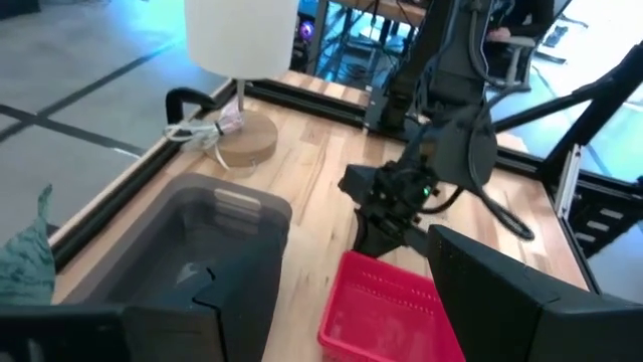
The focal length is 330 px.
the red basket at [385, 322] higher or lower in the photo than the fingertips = lower
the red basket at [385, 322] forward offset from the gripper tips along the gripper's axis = 23 centimetres
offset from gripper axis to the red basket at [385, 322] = 6 centimetres right, 24 centimetres down
